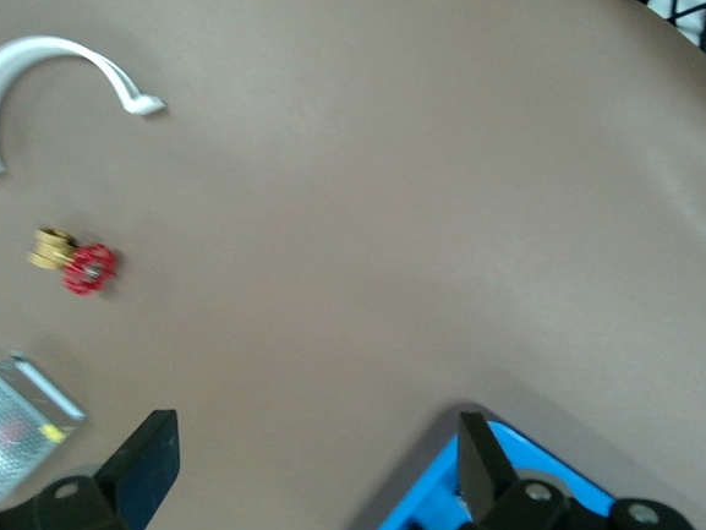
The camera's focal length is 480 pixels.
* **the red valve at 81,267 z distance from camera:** 16.8 in.
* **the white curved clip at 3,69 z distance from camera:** 16.9 in.
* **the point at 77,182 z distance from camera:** 18.1 in.
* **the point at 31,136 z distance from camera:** 17.8 in.
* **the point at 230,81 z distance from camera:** 17.5 in.
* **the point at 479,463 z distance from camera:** 4.9 in.
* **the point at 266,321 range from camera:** 18.9 in.
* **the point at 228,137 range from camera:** 17.8 in.
